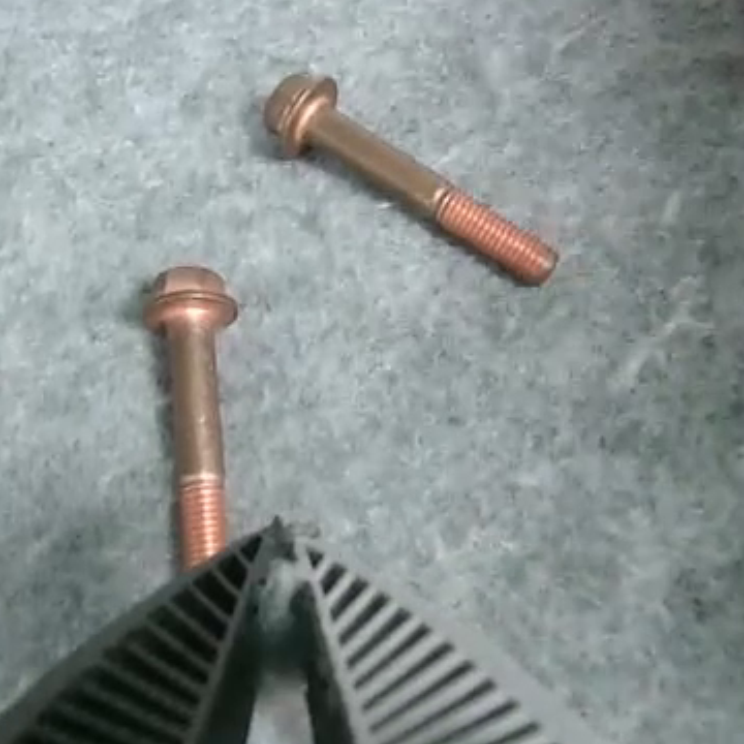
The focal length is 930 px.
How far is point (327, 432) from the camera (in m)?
0.20
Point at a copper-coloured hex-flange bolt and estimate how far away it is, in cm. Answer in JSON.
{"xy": [191, 308], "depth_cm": 20.1}
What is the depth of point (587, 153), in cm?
22.0
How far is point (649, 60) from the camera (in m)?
0.23
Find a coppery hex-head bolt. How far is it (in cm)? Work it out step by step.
Location: (302, 114)
Opposite edges: (276, 91), (529, 284)
Span in the image = √((529 - 276)² + (284 - 91)²) = 318 px
Actual span ≈ 7.4 cm
Depth = focal length · actual span / span in the image = 930 · 7.4 / 318 = 21.6 cm
